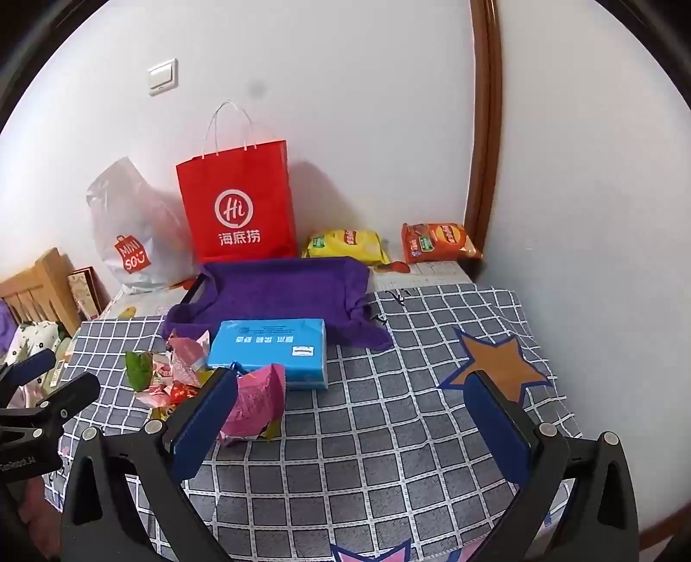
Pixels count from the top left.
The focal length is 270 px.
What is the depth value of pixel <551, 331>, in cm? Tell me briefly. Relative to the camera, pixel <551, 331> sits at a depth of 43.8 cm.
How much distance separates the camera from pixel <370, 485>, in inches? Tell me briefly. Pixel <370, 485> sits 9.4 in from the camera.
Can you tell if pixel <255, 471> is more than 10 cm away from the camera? Yep.
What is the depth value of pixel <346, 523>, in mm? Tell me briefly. From where the picture was taken, pixel <346, 523> is about 206 mm away.
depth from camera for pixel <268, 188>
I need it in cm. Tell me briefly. Pixel <268, 188> sits 48.6 cm from the camera.
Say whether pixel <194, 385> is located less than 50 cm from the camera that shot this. Yep.
